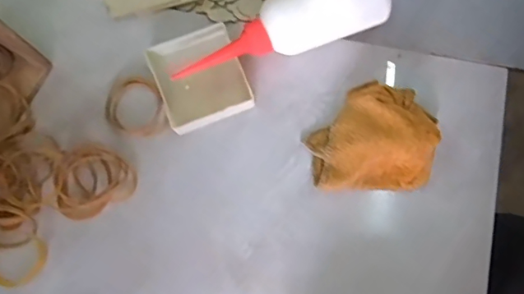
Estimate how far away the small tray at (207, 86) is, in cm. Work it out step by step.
Endpoints: (183, 35), (216, 121)
True size: about 7.8 cm
Size in pixels = sqrt((216 - 183)^2 + (121 - 35)^2) = 92 px
Focal length: about 490 px
Depth = focal length * true size / size in pixels = 490 * 7.8 / 92 = 41.5 cm
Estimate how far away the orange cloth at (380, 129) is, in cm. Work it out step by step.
Endpoints: (304, 139), (441, 139)
True size: about 10.8 cm
Size in pixels = 441 - 304 = 137 px
Depth = focal length * true size / size in pixels = 490 * 10.8 / 137 = 38.6 cm
